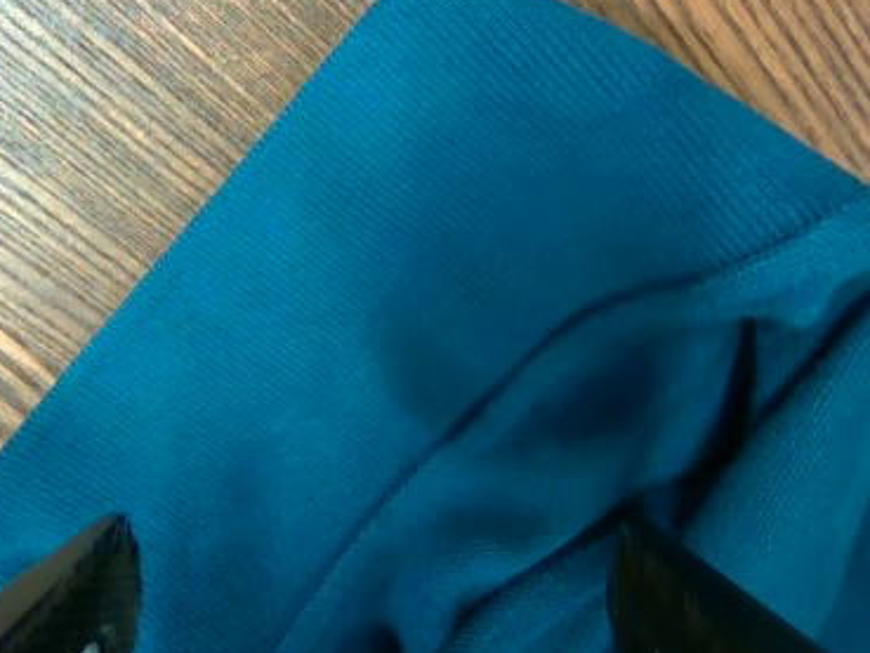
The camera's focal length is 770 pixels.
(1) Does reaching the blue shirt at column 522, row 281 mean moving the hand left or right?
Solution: right
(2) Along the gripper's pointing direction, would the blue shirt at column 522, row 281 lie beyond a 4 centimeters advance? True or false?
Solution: true
